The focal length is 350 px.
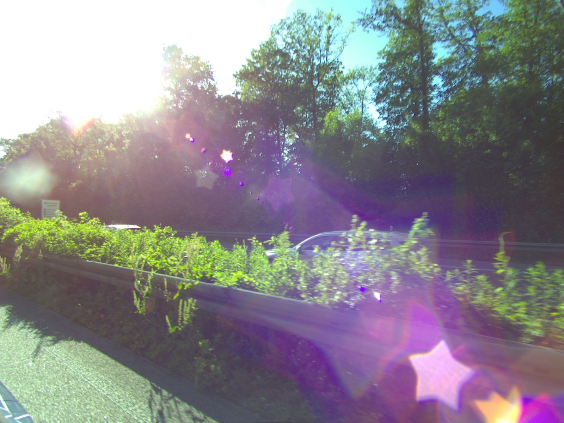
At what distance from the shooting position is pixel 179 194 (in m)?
33.7

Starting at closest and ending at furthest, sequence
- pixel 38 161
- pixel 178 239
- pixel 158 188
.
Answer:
pixel 178 239
pixel 158 188
pixel 38 161

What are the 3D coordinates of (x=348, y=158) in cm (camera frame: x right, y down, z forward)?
(384, -300, 2063)

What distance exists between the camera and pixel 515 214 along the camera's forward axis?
51.4 ft

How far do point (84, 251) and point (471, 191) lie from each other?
16779 millimetres

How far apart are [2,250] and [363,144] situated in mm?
17408

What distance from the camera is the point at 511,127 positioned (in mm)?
15759

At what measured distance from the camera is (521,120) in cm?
1660

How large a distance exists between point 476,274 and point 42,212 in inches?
2383

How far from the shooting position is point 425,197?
60.4 ft

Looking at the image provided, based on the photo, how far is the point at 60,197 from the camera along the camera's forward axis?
55398 mm

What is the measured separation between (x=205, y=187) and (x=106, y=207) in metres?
18.3

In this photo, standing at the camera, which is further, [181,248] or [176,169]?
[176,169]

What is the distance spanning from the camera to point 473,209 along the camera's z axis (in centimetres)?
1685

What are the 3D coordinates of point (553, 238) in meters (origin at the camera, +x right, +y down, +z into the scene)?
(11.18, 1.09, 14.82)

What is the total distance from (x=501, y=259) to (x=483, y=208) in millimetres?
12069

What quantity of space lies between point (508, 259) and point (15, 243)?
10.8 metres

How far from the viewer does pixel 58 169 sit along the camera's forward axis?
74.1m

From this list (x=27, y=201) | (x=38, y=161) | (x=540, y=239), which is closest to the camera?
(x=540, y=239)

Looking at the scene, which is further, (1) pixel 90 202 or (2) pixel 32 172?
(2) pixel 32 172

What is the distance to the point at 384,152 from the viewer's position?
83.2 ft

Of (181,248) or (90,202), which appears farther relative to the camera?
(90,202)

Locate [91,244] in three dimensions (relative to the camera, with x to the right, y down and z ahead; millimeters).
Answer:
(-3757, 629, 6826)
